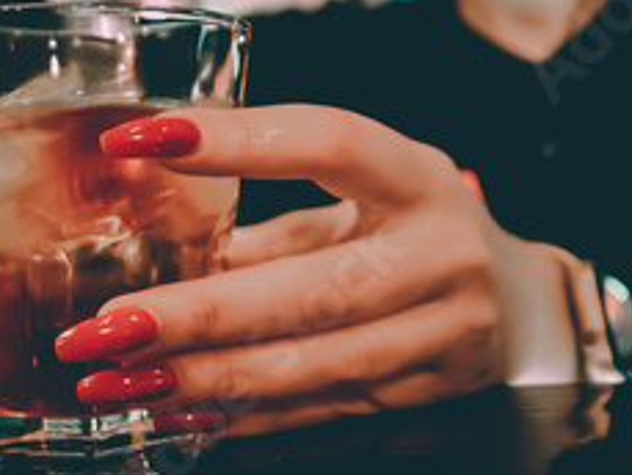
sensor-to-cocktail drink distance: 29.1 centimetres
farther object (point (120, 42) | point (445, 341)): point (445, 341)
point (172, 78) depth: 29.9 centimetres
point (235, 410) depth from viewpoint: 31.2 centimetres
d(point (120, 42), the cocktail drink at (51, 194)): 4.1 centimetres
